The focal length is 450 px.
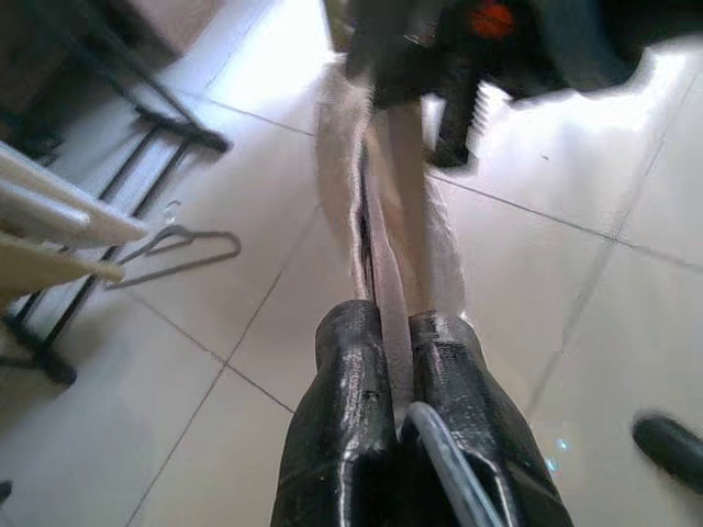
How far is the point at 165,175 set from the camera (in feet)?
3.84

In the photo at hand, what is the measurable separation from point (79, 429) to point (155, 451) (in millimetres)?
215

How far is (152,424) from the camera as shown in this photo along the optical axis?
94.5 cm

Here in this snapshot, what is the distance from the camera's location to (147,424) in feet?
3.11

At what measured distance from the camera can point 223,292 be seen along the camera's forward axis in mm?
998

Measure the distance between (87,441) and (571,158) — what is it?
3.916 ft

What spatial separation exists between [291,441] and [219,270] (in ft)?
3.29

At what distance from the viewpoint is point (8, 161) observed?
2.283 ft

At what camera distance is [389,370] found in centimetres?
7.6

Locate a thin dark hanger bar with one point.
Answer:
[363, 220]

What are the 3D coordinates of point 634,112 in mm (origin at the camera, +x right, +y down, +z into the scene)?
(557, -305, 890)

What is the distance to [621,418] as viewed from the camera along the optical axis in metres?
0.72

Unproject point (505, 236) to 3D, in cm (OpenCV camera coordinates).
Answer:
(29.4, -5.4, 87.8)

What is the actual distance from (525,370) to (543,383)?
3.5 centimetres

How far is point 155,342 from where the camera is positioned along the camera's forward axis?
1.01m

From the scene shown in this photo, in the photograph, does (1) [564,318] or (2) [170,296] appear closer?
(1) [564,318]
